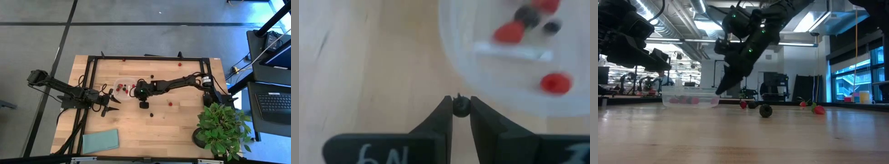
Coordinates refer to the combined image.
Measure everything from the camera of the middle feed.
is the spot at <375, 102> nearer to camera compared to the small dark berry near <461, 107>
True or false?
Answer:
False
Is the spot at <384, 65> nearer than 7 cm to the camera or not? True or false?
Answer:
False
What distance separates the spot at <588, 123> from the small dark berry near <461, 107>? Answer in a sentence.
Answer:
The segment joining the spot at <588, 123> and the small dark berry near <461, 107> has a length of 14.1 cm.
Estimate the true distance between the spot at <333, 64> and the spot at <384, 65>. Answer in a sentence.
Answer:
The spot at <333, 64> and the spot at <384, 65> are 5.1 cm apart.
